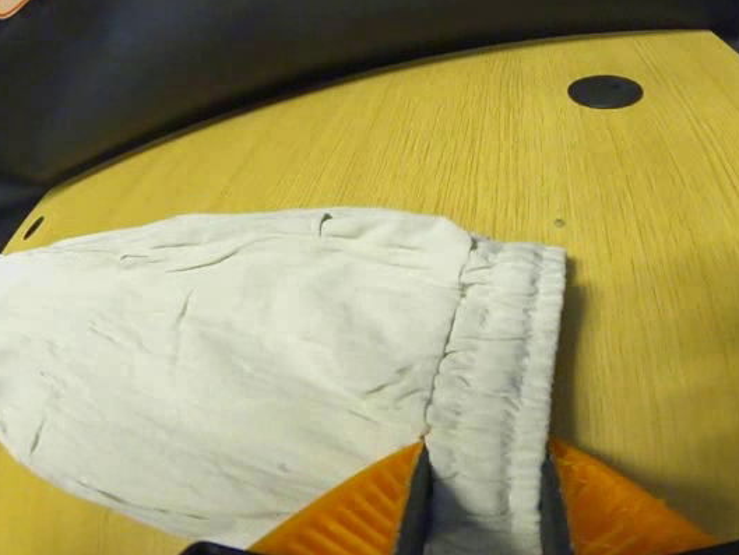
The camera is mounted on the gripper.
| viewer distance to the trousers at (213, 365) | 21.4 cm. |
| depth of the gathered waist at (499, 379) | 14.4 cm. |
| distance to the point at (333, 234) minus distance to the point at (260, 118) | -20.5 cm. |
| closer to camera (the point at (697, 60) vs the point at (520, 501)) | The point at (520, 501). |
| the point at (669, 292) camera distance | 15.3 cm. |
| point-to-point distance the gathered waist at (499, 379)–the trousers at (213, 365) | 14.3 cm. |
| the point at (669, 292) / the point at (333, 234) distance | 16.9 cm. |
